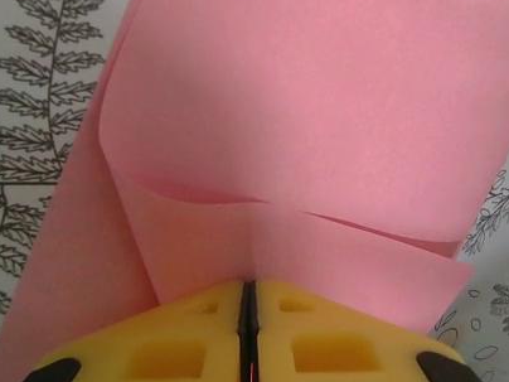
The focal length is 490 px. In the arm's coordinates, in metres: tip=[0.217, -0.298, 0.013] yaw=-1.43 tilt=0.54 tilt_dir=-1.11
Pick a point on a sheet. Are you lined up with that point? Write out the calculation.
Sheet: at (360, 33)
Spot straight below the gripper: (245, 299)
Offset right in the image ≈ 0.024 m
Offset up in the image ≈ 0.049 m
Image right, in the arm's axes = (cos(yaw), sin(yaw)) = (cos(-1.43), sin(-1.43)) = (0.140, -0.990)
Image up, in the arm's axes = (-sin(yaw), cos(yaw)) = (0.990, 0.140)
Move = offset right × image right + offset up × image up = 0.024 × (0.140, -0.990) + 0.049 × (0.990, 0.140) = (0.052, -0.017) m
Target = tip + move = (0.217, -0.298) + (0.052, -0.017) = (0.269, -0.315) m
Distance to move = √(0.052² + (-0.017)²) = 0.055 m
Lined up (within 0.02 m)? 0.055 ≥ 0.02, so no
